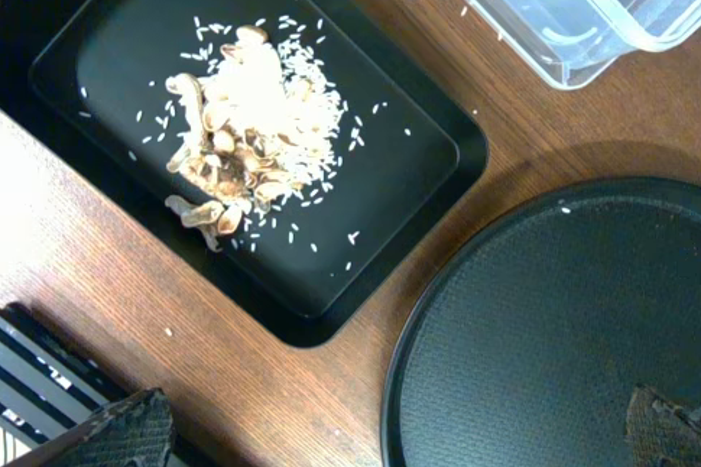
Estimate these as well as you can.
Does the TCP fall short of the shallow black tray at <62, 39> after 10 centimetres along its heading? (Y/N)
Y
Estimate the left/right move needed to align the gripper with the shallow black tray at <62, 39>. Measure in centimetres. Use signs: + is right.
-22.1
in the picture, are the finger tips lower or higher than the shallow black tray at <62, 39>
lower
